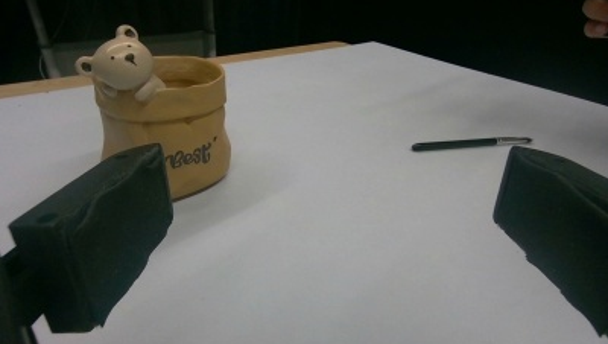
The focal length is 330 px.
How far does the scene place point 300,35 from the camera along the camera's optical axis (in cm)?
154.6

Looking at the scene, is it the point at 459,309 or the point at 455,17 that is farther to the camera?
the point at 455,17

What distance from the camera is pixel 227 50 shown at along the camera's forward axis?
237.2 centimetres

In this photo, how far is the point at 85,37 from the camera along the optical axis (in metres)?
1.563

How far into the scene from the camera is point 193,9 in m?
1.841

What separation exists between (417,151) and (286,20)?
252.2cm

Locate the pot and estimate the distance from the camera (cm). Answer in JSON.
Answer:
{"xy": [166, 130], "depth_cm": 19.4}

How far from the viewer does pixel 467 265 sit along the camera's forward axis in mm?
198

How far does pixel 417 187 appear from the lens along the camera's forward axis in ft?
0.866

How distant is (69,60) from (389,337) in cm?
177.8

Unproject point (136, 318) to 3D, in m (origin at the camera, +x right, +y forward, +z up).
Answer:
(-0.077, 0.152, -0.067)

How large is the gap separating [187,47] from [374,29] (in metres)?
1.060

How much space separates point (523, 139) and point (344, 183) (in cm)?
24.0

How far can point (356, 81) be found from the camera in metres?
0.484

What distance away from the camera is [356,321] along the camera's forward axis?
160 millimetres

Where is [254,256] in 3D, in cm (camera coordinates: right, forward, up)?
(-2.8, 18.9, -4.8)

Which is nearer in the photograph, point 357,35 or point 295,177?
point 295,177

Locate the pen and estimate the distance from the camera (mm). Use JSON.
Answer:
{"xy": [471, 143], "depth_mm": 335}

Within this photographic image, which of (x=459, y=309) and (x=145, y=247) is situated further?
(x=459, y=309)
